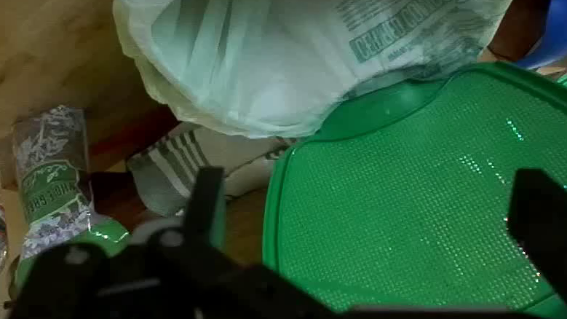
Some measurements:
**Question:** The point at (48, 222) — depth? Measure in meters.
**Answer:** Approximately 0.605 meters.

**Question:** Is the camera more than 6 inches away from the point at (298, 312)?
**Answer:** No.

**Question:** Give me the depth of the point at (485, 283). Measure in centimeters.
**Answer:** Approximately 36.7 centimeters.

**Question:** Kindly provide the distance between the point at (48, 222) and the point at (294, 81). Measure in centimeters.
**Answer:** Approximately 35.9 centimeters.

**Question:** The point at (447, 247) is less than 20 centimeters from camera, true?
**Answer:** No.

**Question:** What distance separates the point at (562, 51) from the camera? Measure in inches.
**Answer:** Approximately 25.9 inches.

